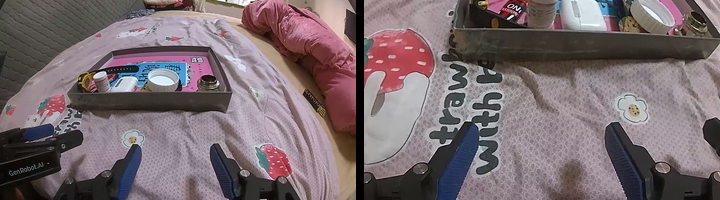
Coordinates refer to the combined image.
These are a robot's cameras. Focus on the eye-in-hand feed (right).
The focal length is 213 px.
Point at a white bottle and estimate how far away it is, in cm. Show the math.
Position in the image: (543, 6)
Edges: (527, 4), (556, 6)
Span in the image = sqrt((556 - 527)**2 + (6 - 4)**2) = 29 px
Actual span ~ 2.5 cm
Distance from the camera = focal length * actual span / span in the image = 213 * 2.5 / 29 = 18.4 cm
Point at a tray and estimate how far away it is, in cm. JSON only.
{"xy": [582, 45], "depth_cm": 18.5}
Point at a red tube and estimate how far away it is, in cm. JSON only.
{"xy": [515, 7], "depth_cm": 21.3}
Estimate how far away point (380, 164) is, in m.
0.117
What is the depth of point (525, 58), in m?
0.193
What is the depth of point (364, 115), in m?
0.134
